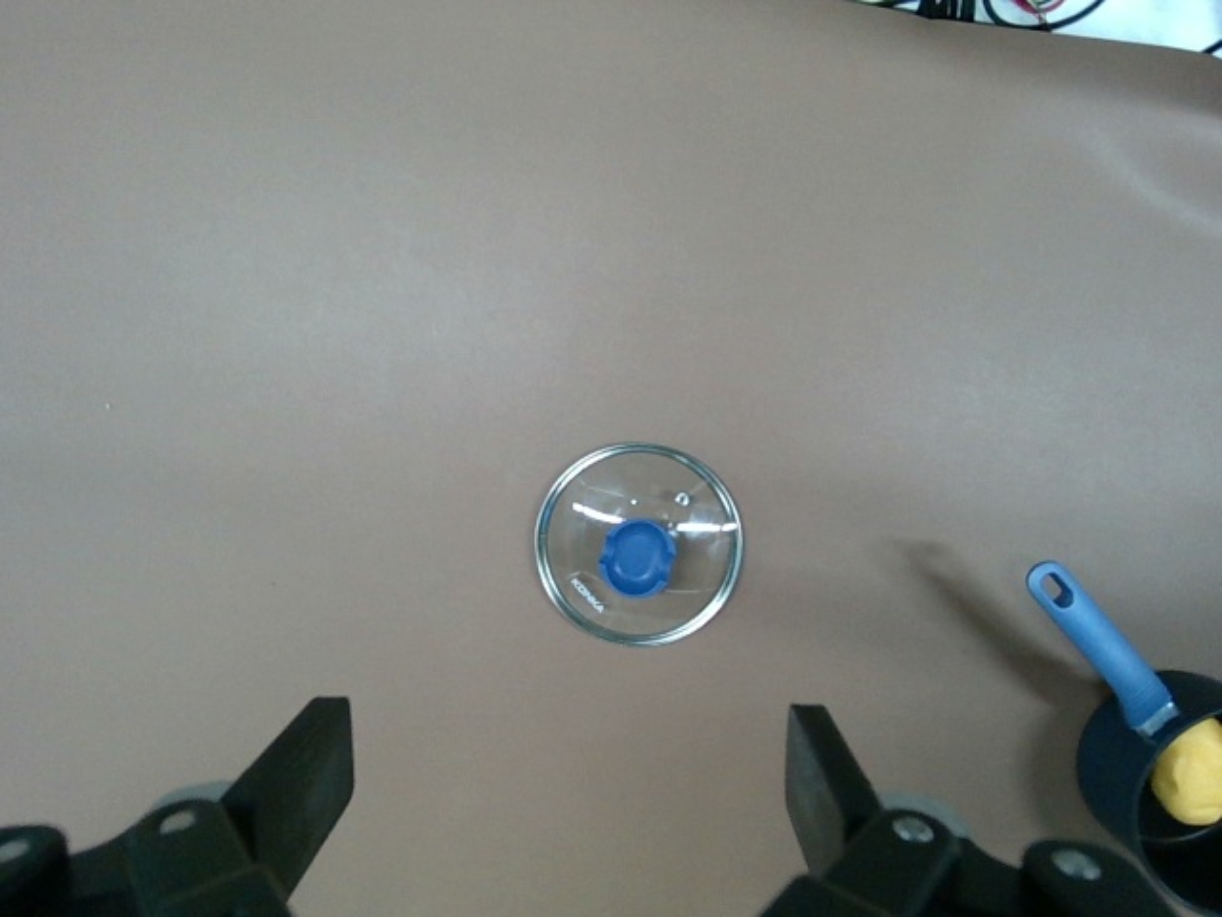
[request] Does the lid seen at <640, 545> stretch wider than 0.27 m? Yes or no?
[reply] no
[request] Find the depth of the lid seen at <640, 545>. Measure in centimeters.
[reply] 56.5 cm
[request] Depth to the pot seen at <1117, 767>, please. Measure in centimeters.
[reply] 57.3 cm
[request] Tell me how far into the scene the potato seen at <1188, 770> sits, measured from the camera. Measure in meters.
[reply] 0.574 m
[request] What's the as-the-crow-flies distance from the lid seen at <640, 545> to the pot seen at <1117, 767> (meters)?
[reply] 0.413 m
